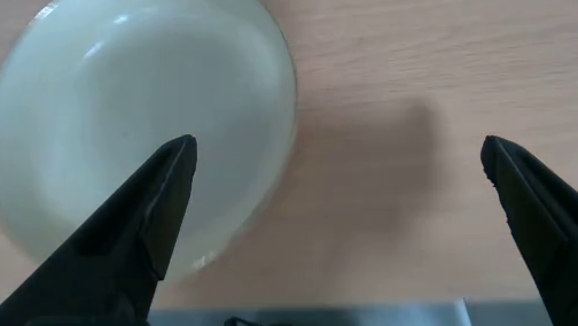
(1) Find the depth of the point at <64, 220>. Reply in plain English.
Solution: 177 mm from the camera.
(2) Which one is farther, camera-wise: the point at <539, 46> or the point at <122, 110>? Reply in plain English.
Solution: The point at <122, 110> is deeper.
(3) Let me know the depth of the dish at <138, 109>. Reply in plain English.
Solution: It's 190 mm away.
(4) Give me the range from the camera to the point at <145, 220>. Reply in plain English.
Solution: The camera is 86 mm from the point at <145, 220>.
